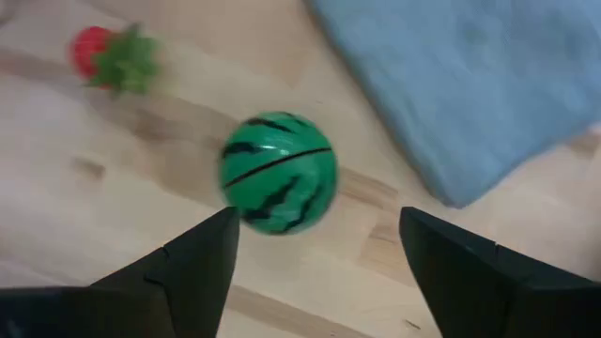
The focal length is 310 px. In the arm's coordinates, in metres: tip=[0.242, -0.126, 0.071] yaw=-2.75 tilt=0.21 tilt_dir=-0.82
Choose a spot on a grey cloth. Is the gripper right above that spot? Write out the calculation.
Grey cloth: pixel (470, 76)
Where the gripper would land: (328, 197)
Gap right in the image: about 0.078 m
Gap up in the image: about 0.060 m
Image right, in the arm's axes = (cos(yaw), sin(yaw)) = (cos(-2.75), sin(-2.75)) = (-0.924, -0.382)
Image up, in the arm's axes = (-sin(yaw), cos(yaw)) = (0.382, -0.924)
Move = gap right * image right + gap up * image up = 0.078 * (-0.924, -0.382) + 0.060 * (0.382, -0.924) = (-0.049, -0.085) m
New position = tip + move = (0.242, -0.126) + (-0.049, -0.085) = (0.193, -0.211) m
Length of the move = sqrt((-0.049)^2 + (-0.085)^2) = 0.098 m
Lined up (within 0.02 m)? 0.098 >= 0.02, so no
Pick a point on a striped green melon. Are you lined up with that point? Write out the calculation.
Striped green melon: pixel (280, 173)
Where the gripper would land: (328, 197)
Gap right in the image: about -0.021 m
Gap up in the image: about 0.012 m
Image right, in the arm's axes = (cos(yaw), sin(yaw)) = (cos(-2.75), sin(-2.75)) = (-0.924, -0.382)
Image up, in the arm's axes = (-sin(yaw), cos(yaw)) = (0.382, -0.924)
Move = gap right * image right + gap up * image up = -0.021 * (-0.924, -0.382) + 0.012 * (0.382, -0.924) = (0.024, -0.003) m
New position = tip + move = (0.242, -0.126) + (0.024, -0.003) = (0.266, -0.129) m
Length of the move = sqrt(0.024^2 + (-0.003)^2) = 0.024 m
Lined up (within 0.02 m)? 0.024 >= 0.02, so no
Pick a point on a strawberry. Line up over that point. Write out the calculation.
Strawberry: pixel (112, 52)
Where the gripper would land: (328, 197)
Gap right in the image: about -0.111 m
Gap up in the image: about 0.069 m
Image right, in the arm's axes = (cos(yaw), sin(yaw)) = (cos(-2.75), sin(-2.75)) = (-0.924, -0.382)
Image up, in the arm's axes = (-sin(yaw), cos(yaw)) = (0.382, -0.924)
Move = gap right * image right + gap up * image up = -0.111 * (-0.924, -0.382) + 0.069 * (0.382, -0.924) = (0.129, -0.021) m
New position = tip + move = (0.242, -0.126) + (0.129, -0.021) = (0.371, -0.147) m
Length of the move = sqrt(0.129^2 + (-0.021)^2) = 0.131 m
Lined up before moving (within 0.02 m)? 0.131 >= 0.02, so no
